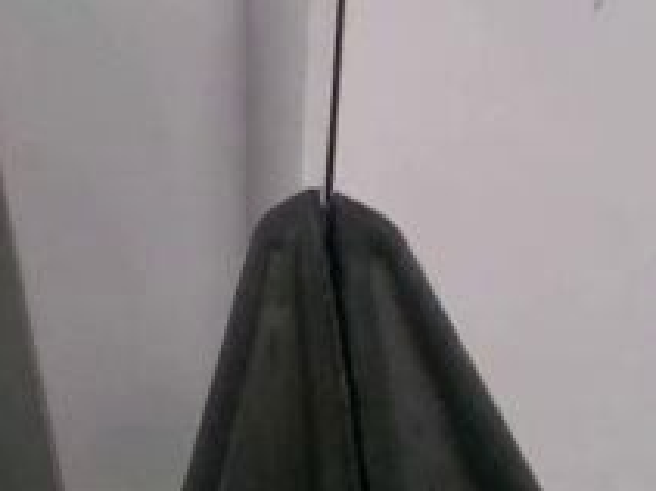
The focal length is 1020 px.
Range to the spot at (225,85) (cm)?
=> In camera coordinates, the spot at (225,85) has a depth of 54.3 cm.
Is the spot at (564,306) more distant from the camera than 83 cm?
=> No.
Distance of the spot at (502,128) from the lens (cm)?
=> The distance between the lens and the spot at (502,128) is 29.5 cm.
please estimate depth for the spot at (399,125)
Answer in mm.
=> Measured from the camera, the spot at (399,125) is 290 mm away.
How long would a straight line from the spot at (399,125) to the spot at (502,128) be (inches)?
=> Straight-line distance, the spot at (399,125) to the spot at (502,128): 1.2 in.
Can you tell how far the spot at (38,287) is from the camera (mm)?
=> The spot at (38,287) is at a depth of 622 mm.
